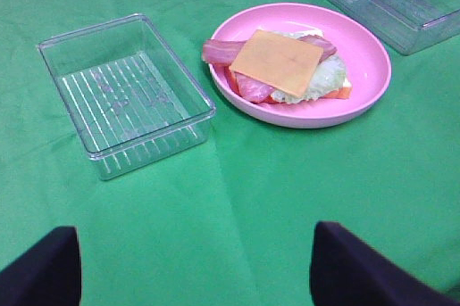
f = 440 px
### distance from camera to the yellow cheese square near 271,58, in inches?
19.5in

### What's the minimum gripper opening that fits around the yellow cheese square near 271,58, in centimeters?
8.4cm

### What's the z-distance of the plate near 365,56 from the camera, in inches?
21.2in

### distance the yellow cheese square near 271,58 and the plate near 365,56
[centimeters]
12.9cm

